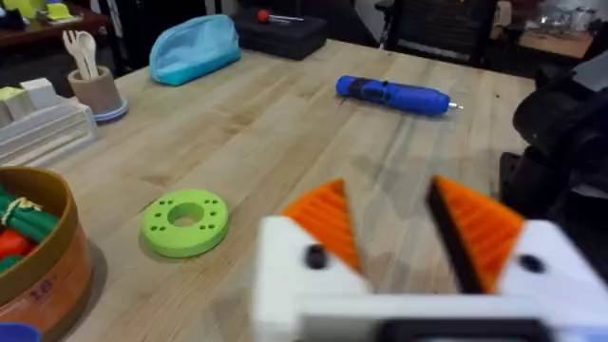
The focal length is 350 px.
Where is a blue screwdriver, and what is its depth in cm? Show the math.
Location: (391, 95)
Edge pixels: (335, 86), (460, 107)
Size in pixels = √((460 − 335)² + (107 − 86)²) = 127 px
True size ≈ 23.6 cm
Depth = focal length × true size / size in pixels = 350 × 23.6 / 127 = 65.0 cm
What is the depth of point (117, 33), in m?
2.513
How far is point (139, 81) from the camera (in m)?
0.673
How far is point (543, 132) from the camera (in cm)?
33.6
